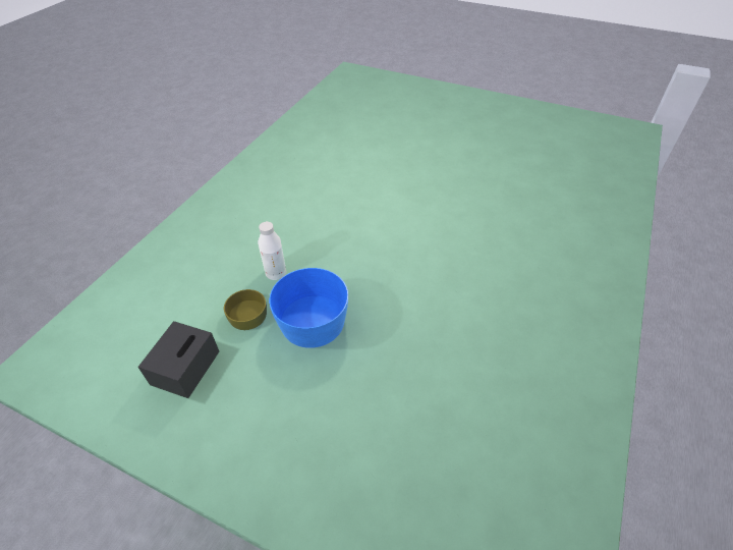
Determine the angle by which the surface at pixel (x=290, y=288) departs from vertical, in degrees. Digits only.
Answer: 8
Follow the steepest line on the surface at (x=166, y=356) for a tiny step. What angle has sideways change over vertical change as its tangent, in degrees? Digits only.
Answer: 90
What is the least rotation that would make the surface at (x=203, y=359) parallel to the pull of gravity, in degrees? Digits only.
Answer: 0
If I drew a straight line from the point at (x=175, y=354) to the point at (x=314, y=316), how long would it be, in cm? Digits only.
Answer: 28.8
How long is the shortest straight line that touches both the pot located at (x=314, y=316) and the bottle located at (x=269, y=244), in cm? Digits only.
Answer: 7.1
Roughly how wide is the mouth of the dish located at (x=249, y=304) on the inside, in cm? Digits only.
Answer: 8.5
